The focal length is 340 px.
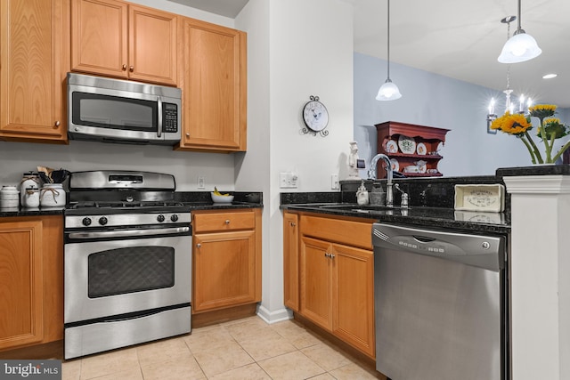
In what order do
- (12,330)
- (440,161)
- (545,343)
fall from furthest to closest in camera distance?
(440,161)
(12,330)
(545,343)

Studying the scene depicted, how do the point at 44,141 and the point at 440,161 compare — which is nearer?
the point at 44,141

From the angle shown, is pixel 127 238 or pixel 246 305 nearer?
pixel 127 238

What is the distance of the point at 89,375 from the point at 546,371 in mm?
2163

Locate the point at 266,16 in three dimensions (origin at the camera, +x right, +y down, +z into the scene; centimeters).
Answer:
(-15, -139, 270)

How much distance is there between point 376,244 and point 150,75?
6.99 feet

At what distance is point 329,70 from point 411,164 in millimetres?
2124

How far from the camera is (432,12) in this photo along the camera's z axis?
10.8ft

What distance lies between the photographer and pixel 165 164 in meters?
3.02

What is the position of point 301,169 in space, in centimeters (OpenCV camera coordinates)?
(14, -17, 281)

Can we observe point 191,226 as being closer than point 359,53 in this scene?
Yes

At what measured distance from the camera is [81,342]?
2.08m

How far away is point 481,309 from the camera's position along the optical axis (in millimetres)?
1297

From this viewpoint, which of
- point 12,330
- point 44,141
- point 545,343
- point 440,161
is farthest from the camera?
point 440,161

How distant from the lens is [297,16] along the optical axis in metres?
2.79

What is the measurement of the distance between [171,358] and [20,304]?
93 cm

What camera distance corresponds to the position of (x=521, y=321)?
1.19 m

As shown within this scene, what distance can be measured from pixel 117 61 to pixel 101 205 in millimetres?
1081

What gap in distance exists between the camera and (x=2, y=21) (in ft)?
7.17

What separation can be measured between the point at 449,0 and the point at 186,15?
2.40 m

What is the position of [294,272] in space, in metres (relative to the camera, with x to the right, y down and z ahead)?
(0.07, 0.63, 2.55)

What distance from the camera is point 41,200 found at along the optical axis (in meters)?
2.29

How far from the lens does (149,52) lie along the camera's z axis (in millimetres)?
2641
